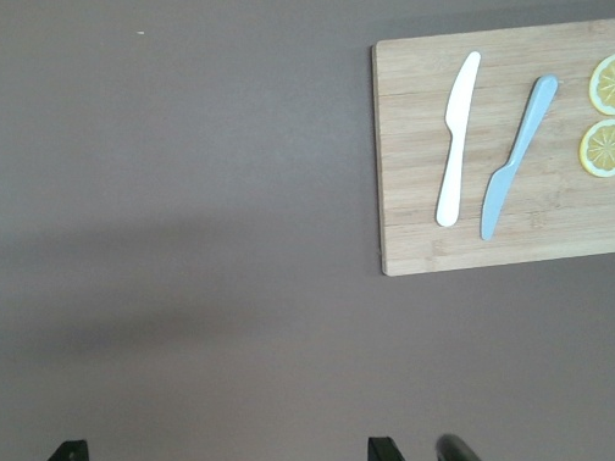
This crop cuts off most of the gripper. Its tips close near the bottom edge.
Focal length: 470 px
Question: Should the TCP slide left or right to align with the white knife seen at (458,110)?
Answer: Right

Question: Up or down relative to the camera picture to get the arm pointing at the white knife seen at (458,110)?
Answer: Up

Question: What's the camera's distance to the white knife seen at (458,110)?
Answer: 18.6 inches

